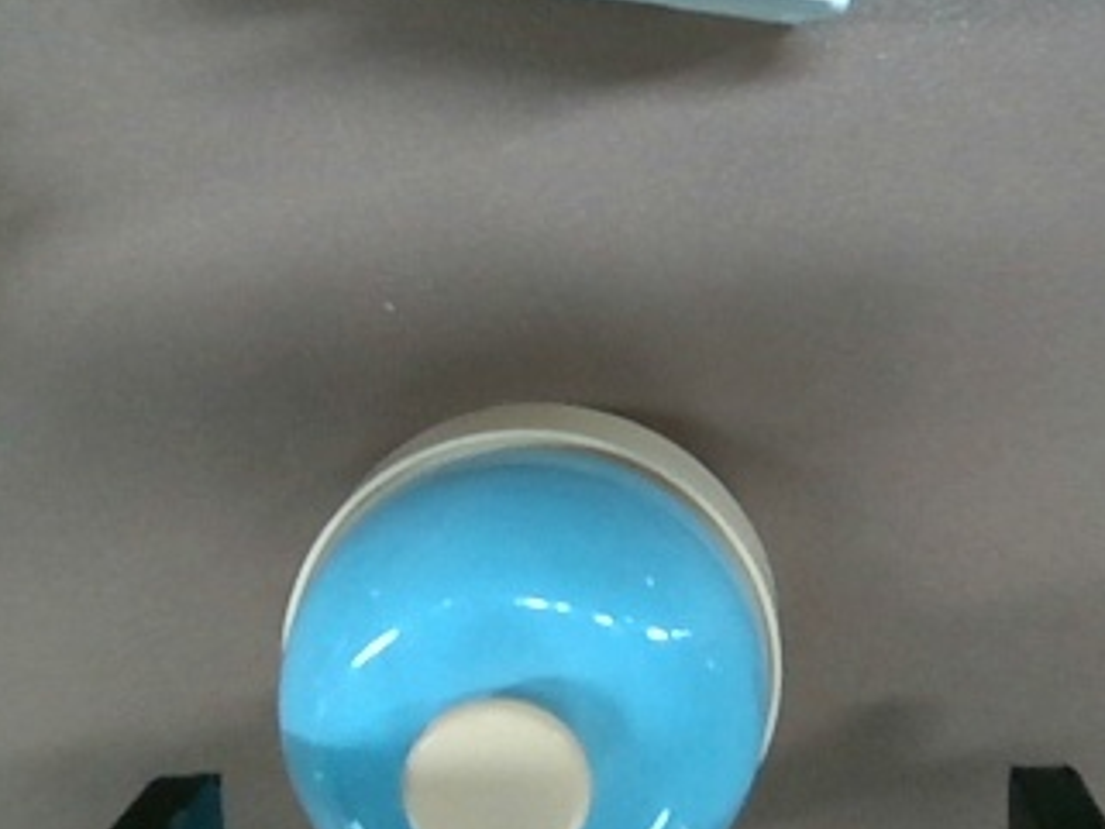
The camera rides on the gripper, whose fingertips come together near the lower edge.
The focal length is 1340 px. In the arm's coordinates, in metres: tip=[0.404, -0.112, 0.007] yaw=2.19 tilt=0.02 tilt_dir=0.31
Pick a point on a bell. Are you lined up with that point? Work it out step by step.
Bell: pixel (535, 720)
Spot straight below the gripper: (615, 796)
Offset right in the picture ≈ -0.007 m
Offset up in the picture ≈ 0.020 m
Picture right, in the arm's axes = (cos(yaw), sin(yaw)) = (cos(2.19), sin(2.19)) = (-0.580, 0.814)
Picture up, in the arm's axes = (-sin(yaw), cos(yaw)) = (-0.814, -0.580)
Move = offset right · picture right + offset up · picture up = -0.007 · (-0.580, 0.814) + 0.020 · (-0.814, -0.580) = (-0.012, -0.017) m
Target = tip + move = (0.404, -0.112) + (-0.012, -0.017) = (0.392, -0.129) m
Length of the move = √((-0.012)² + (-0.017)²) = 0.021 m
Lined up (within 0.02 m)? 0.021 ≥ 0.02, so no
